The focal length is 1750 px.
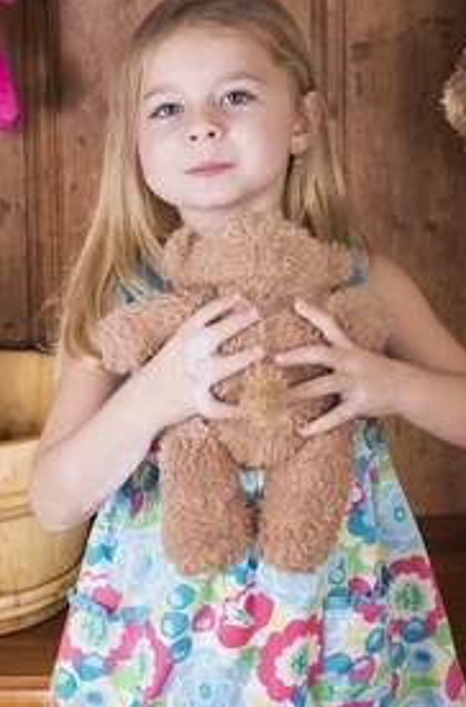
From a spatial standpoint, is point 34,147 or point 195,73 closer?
point 195,73

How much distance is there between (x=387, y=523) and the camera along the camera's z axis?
4.40 ft

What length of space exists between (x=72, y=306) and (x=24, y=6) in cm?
60

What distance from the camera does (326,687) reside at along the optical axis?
1267 mm

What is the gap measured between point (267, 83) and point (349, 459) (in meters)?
0.29

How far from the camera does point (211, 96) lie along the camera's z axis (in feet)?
4.08

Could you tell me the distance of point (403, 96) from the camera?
182 centimetres

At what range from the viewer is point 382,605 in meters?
1.29

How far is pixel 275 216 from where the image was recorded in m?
1.17

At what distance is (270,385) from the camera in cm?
111

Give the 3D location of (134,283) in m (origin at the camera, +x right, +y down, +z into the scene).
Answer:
(-0.07, -0.05, 1.30)

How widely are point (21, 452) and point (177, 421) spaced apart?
48cm

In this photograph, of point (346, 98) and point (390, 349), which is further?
point (346, 98)

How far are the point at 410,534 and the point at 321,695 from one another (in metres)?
0.15

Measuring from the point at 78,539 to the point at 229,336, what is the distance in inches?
24.7

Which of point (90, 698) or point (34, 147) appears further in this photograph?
point (34, 147)

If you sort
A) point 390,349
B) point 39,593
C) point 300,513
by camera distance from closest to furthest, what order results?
point 300,513
point 390,349
point 39,593

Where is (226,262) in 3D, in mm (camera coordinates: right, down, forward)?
(-4, -59, 1139)

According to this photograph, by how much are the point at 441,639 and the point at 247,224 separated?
40 cm

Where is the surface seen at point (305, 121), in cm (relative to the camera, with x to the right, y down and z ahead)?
(5, -17, 130)

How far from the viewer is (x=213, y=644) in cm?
125

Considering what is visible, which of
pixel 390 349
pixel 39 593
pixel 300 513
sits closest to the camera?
pixel 300 513

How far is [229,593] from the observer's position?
4.11 feet
